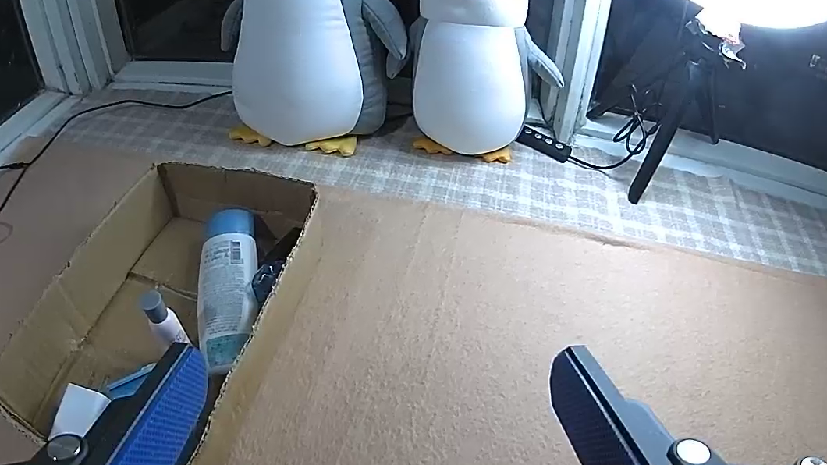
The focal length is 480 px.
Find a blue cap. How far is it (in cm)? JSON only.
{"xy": [230, 224], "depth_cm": 37.9}
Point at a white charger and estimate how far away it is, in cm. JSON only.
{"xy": [76, 408], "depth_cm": 26.1}
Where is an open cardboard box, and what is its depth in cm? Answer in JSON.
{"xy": [63, 301], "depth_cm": 31.1}
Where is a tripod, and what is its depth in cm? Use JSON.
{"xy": [669, 125], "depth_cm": 41.8}
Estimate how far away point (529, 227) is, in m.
0.43
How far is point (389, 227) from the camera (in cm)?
43.3
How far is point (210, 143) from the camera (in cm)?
54.3
